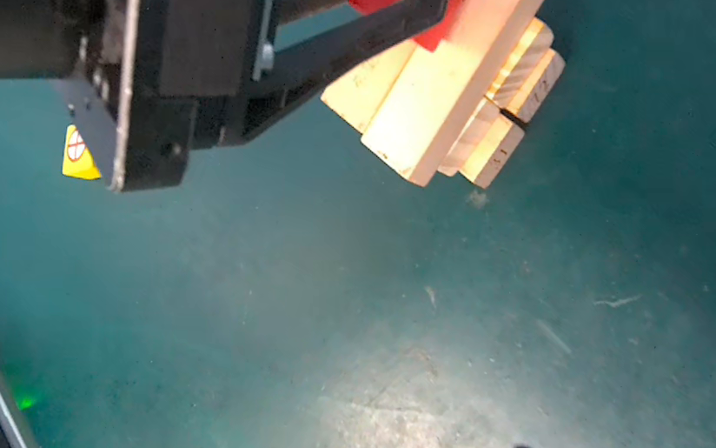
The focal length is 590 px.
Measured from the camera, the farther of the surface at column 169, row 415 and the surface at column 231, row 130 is the surface at column 169, row 415.
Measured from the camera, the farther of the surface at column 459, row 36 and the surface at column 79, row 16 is the surface at column 459, row 36.
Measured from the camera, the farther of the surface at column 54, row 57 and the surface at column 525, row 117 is the surface at column 525, row 117.
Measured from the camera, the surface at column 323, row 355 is 25.8cm away.
